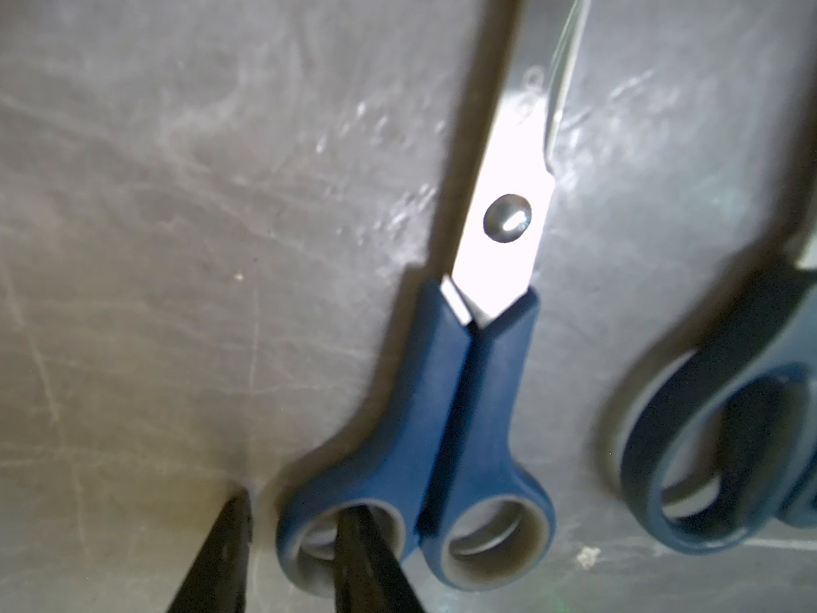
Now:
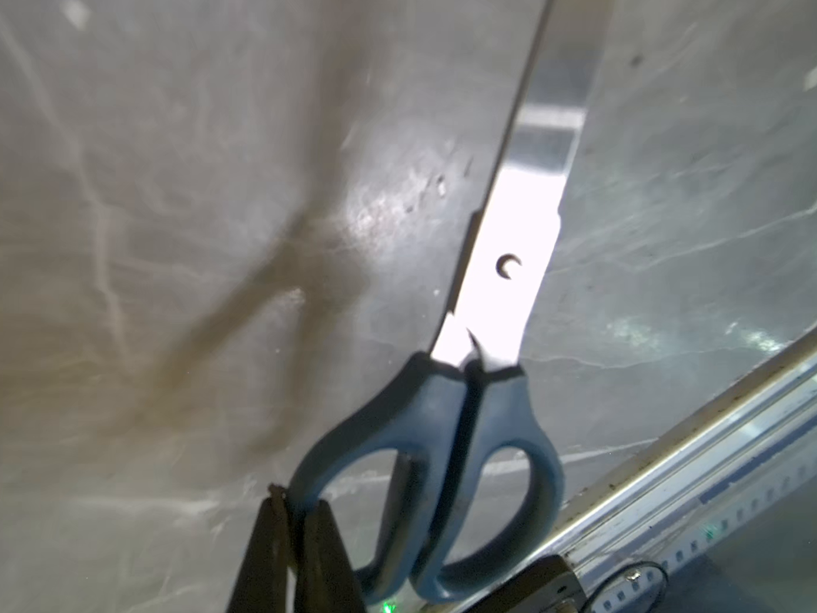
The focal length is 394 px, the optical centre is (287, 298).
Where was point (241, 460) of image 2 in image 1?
[579, 493]
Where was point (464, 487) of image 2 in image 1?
moved
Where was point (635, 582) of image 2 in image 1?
out of view
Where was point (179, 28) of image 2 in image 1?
out of view
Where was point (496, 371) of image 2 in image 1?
moved
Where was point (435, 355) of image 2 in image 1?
moved
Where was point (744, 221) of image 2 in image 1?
out of view
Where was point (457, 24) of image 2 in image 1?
out of view
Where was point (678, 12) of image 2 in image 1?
out of view
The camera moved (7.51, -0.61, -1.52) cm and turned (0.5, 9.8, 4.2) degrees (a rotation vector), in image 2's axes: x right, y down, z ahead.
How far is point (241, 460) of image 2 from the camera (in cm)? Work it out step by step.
Same point in image 1: (579, 493)
Lens distortion: small, but non-square pixels can throw off triangulation
Depth by eye ≈ 12.8 cm
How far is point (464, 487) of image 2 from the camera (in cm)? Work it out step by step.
Same point in image 1: it moved, so can't triangulate
Depth by eye ≈ 8.3 cm
